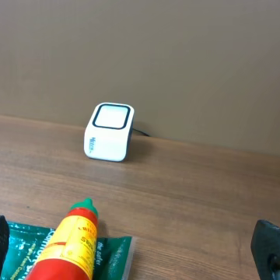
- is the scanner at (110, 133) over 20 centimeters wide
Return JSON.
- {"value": false}
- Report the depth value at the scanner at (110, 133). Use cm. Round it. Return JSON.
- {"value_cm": 51}
